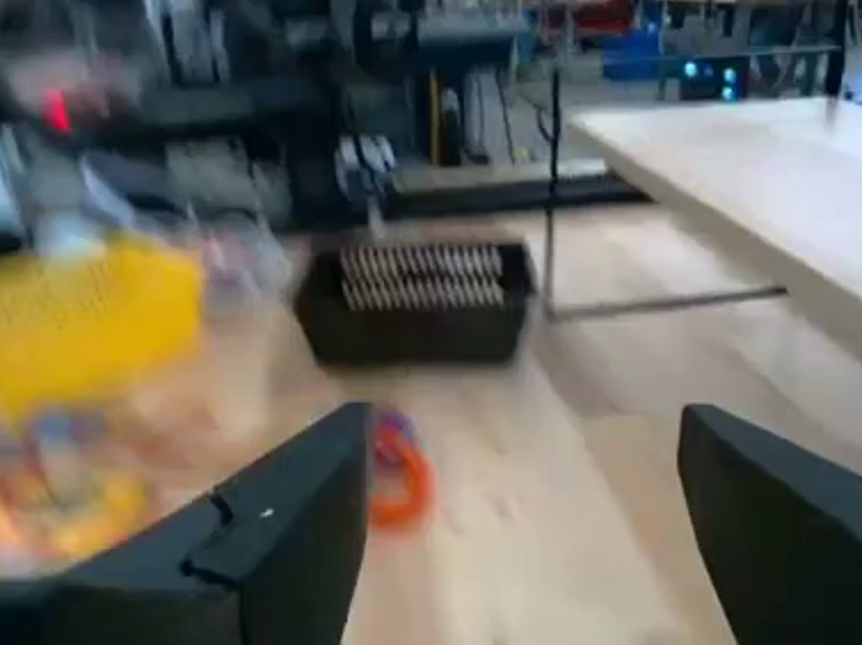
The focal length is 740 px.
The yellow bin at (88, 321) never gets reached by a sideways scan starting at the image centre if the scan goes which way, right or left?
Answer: right
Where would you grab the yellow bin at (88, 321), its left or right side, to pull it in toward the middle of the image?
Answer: right
